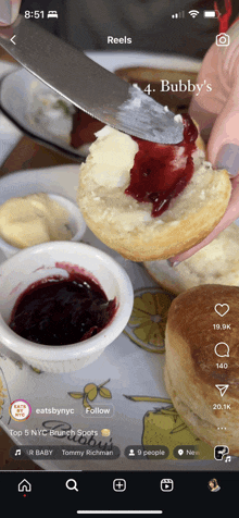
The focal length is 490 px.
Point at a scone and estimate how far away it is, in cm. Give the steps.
Position in the image: (151, 194)
Edge pixels: (79, 187), (228, 200)
Size in pixels = sqrt((228 - 79)^2 + (200 - 187)^2) = 150 px
Physical size ≈ 6.7 cm
Depth = focal length * physical size / size in pixels = 490 * 6.7 / 150 = 21.9 cm
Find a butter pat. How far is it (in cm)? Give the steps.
Position in the image: (112, 158)
Edge pixels: (108, 188), (115, 130)
Size in pixels = sqrt((115 - 108)^2 + (188 - 130)^2) = 58 px
Physical size ≈ 2.8 cm
Depth = focal length * physical size / size in pixels = 490 * 2.8 / 58 = 23.7 cm
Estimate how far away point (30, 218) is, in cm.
26.7
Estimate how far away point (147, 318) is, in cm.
26.4
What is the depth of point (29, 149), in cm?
29.2
